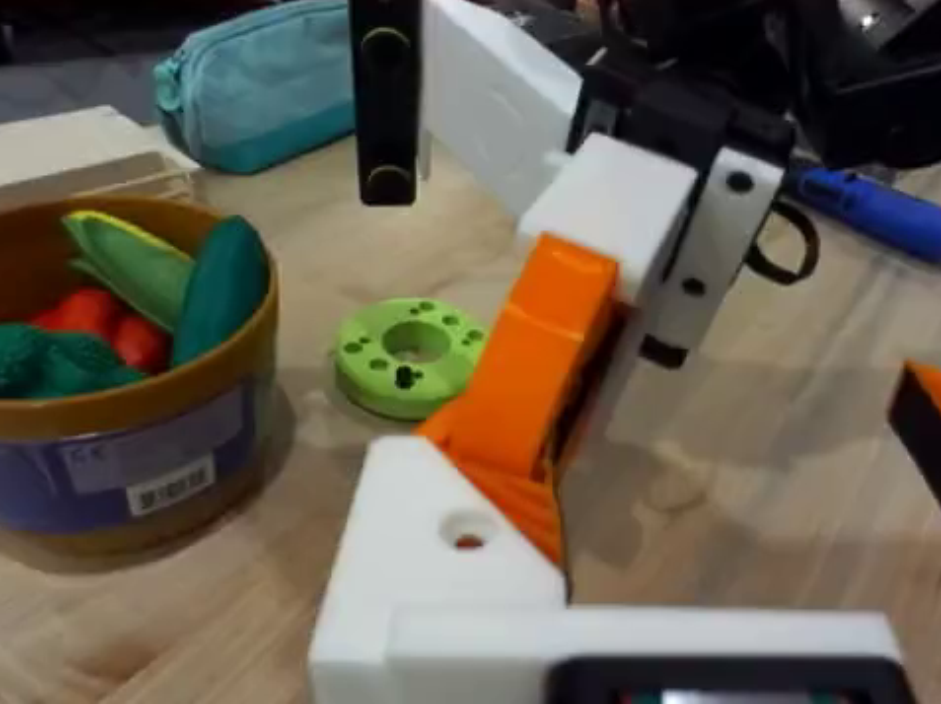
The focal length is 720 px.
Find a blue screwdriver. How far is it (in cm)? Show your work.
Pixel: (884, 208)
Edge pixels: (871, 240), (894, 187)
Apparent span = sqrt((894 - 871)**2 + (240 - 187)**2) = 58 px
Actual span ~ 4.9 cm
Distance = focal length * actual span / apparent span = 720 * 4.9 / 58 = 60.8 cm
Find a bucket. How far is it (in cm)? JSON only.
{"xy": [115, 468], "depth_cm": 25.3}
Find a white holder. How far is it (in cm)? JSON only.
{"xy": [431, 566], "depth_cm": 10.6}
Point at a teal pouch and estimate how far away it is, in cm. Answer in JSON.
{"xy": [261, 83], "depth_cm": 54.6}
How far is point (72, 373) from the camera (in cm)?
25.2
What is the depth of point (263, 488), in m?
0.334
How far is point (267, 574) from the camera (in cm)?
30.0
